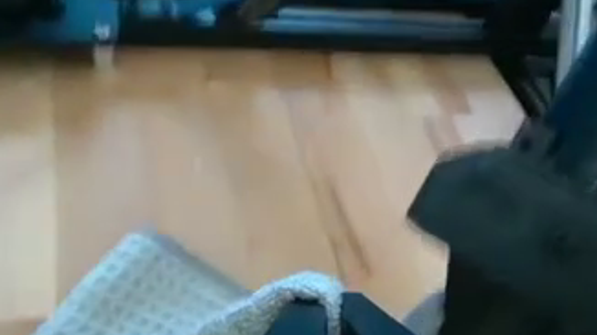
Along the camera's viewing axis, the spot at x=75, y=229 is 29.2 cm out.
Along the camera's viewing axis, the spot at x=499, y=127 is 43.2 cm out.
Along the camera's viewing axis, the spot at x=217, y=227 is 31.4 cm out.
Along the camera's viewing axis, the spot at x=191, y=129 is 35.9 cm out.
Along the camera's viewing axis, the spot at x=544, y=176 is 11.1 cm out.
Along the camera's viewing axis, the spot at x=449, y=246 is 11.6 cm out.
